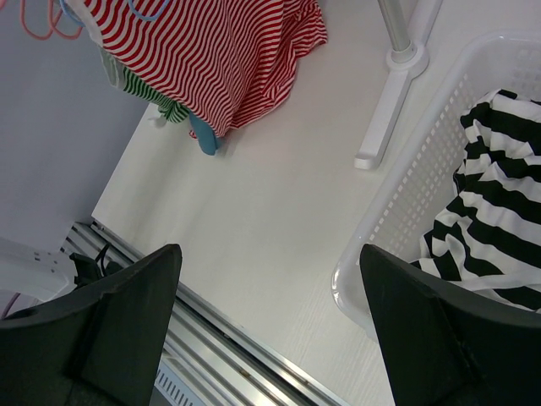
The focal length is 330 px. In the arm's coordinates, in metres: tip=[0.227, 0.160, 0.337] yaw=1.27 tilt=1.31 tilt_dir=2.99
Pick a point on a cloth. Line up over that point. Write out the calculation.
Cloth: at (482, 245)
Spot straight below the gripper: (399, 309)
Gap right in the picture ≈ 0.099 m
Gap up in the picture ≈ 0.046 m
Picture right, in the arm's axes = (cos(yaw), sin(yaw)) = (cos(1.27), sin(1.27)) = (0.296, 0.955)
Picture up, in the arm's axes = (-sin(yaw), cos(yaw)) = (-0.955, 0.296)
Move = gap right · picture right + gap up · picture up = 0.099 · (0.296, 0.955) + 0.046 · (-0.955, 0.296) = (-0.015, 0.108) m
Target = tip + move = (0.227, 0.160) + (-0.015, 0.108) = (0.212, 0.268) m
Length of the move = √((-0.015)² + 0.108²) = 0.109 m
Lined up before moving (within 0.02 m)? 0.109 ≥ 0.02, so no
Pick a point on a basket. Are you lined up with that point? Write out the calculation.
Basket: at (502, 59)
Spot straight below the gripper: (399, 309)
Gap right in the picture ≈ 0.162 m
Gap up in the picture ≈ 0.247 m
Picture right, in the arm's axes = (cos(yaw), sin(yaw)) = (cos(1.27), sin(1.27)) = (0.296, 0.955)
Picture up, in the arm's axes = (-sin(yaw), cos(yaw)) = (-0.955, 0.296)
Move = gap right · picture right + gap up · picture up = 0.162 · (0.296, 0.955) + 0.247 · (-0.955, 0.296) = (-0.188, 0.228) m
Target = tip + move = (0.227, 0.160) + (-0.188, 0.228) = (0.039, 0.388) m
Length of the move = √((-0.188)² + 0.228²) = 0.296 m
Lined up (within 0.02 m)? 0.296 ≥ 0.02, so no
